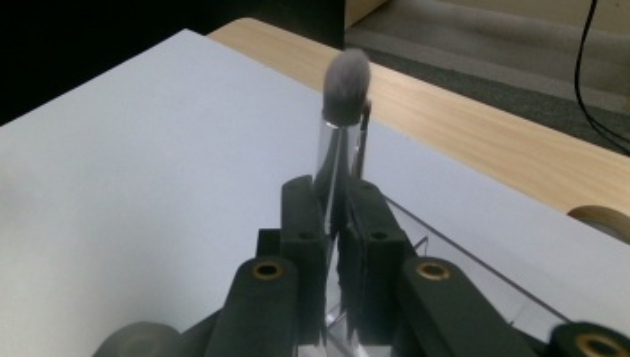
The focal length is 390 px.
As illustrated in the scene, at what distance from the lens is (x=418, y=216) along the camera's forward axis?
0.28 m

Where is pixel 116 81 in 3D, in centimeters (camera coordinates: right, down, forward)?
(-25.3, -12.4, 48.1)

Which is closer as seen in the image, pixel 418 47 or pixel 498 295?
pixel 498 295

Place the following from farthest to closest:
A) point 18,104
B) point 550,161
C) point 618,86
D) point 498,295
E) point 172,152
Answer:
1. point 618,86
2. point 18,104
3. point 172,152
4. point 550,161
5. point 498,295

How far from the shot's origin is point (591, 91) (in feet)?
4.34

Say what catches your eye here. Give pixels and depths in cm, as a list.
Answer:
- makeup brush (345, 86): 7.8 cm

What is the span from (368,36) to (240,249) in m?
1.65

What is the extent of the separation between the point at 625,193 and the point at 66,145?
51.1cm

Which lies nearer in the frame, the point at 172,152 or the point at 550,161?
the point at 550,161

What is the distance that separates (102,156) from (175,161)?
0.284 feet

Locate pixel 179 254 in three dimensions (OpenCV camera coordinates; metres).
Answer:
(-0.103, 0.058, 0.287)

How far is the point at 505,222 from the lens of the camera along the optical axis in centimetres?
27.3

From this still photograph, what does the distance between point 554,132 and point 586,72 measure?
1.30 metres

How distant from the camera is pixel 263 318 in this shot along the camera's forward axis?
0.187 ft

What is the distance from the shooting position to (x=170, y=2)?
85.7 centimetres

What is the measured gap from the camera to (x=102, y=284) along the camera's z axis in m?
0.28

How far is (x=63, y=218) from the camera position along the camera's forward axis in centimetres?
32.7

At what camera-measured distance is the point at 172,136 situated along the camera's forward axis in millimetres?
387
